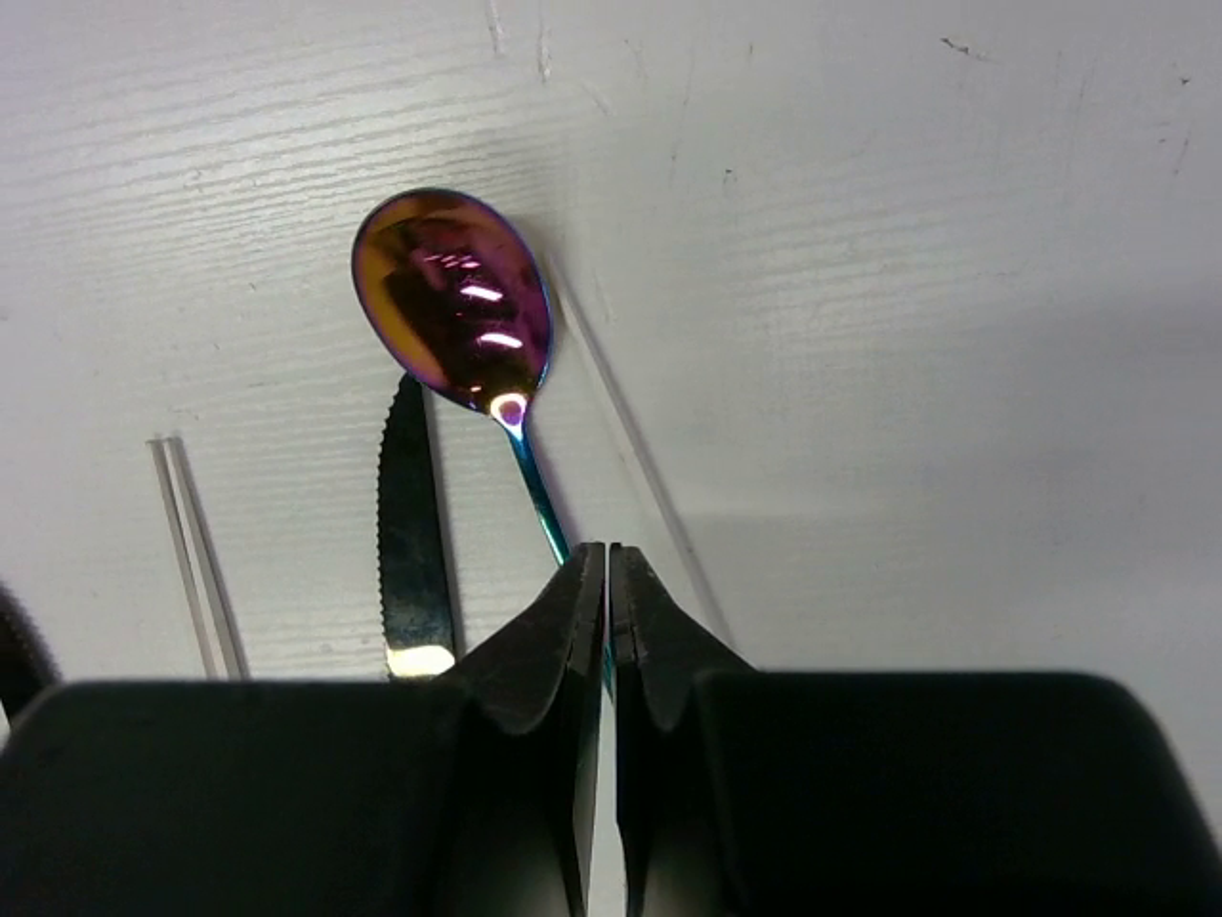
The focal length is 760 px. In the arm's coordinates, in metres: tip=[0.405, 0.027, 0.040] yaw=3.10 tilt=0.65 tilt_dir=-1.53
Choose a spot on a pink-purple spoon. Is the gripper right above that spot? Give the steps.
Pink-purple spoon: at (455, 297)
Going straight down, the gripper lands at: (617, 507)
Gap right in the image ≈ -0.031 m
Gap up in the image ≈ 0.052 m
Image right, in the arm's axes = (cos(yaw), sin(yaw)) = (cos(3.10), sin(3.10)) = (-0.999, 0.042)
Image up, in the arm's axes = (-sin(yaw), cos(yaw)) = (-0.042, -0.999)
Move = gap right × image right + gap up × image up = -0.031 × (-0.999, 0.042) + 0.052 × (-0.042, -0.999) = (0.029, -0.053) m
Goal = tip + move = (0.405, 0.027) + (0.029, -0.053) = (0.434, -0.026) m
Length of the move = √(0.029² + (-0.053)²) = 0.060 m
Lined up (within 0.02 m)? 0.060 ≥ 0.02, so no
